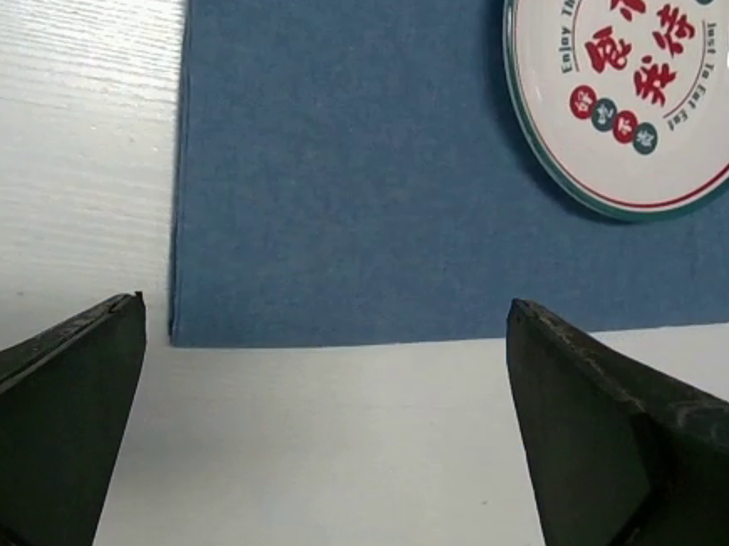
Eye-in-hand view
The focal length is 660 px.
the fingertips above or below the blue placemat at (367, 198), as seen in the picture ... Below.
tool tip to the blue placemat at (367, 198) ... 7 in.
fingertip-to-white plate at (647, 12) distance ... 12 in.
